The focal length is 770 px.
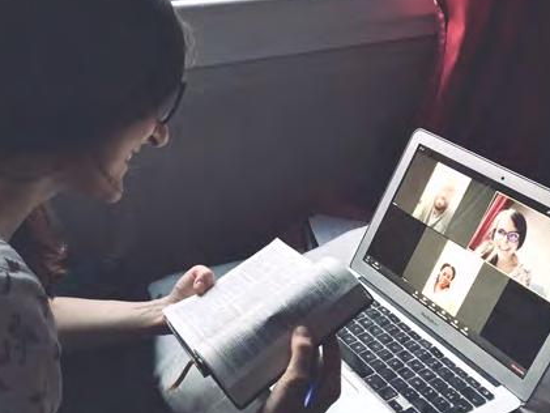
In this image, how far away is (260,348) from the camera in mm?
820

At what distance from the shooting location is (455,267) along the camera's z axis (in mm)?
989

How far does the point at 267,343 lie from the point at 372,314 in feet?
0.85

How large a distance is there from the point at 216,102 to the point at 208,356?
2.13ft

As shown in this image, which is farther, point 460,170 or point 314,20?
point 314,20

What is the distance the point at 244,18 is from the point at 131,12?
68cm

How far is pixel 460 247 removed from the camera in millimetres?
986

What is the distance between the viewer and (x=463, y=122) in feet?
4.90

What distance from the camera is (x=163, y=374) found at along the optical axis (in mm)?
981

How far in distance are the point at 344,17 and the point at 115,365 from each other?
772mm

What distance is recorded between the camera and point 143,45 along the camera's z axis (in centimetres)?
68

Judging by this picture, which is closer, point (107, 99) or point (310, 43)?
point (107, 99)

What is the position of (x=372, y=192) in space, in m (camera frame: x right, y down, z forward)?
(0.21, -0.03, 1.62)

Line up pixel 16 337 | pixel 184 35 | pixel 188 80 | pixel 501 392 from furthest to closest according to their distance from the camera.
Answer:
pixel 188 80 > pixel 501 392 > pixel 184 35 > pixel 16 337

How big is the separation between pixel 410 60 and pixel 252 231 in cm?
47

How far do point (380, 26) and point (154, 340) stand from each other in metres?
0.77

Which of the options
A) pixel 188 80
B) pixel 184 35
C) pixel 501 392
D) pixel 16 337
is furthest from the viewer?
pixel 188 80

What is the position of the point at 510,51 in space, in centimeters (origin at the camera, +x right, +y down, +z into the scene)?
(44, -29, 146)

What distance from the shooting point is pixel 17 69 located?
0.64 meters

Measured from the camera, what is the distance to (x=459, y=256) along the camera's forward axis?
0.99 metres

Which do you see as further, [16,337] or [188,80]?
[188,80]

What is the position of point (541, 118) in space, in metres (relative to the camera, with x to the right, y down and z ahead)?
(0.53, -0.17, 1.54)

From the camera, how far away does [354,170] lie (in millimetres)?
1601
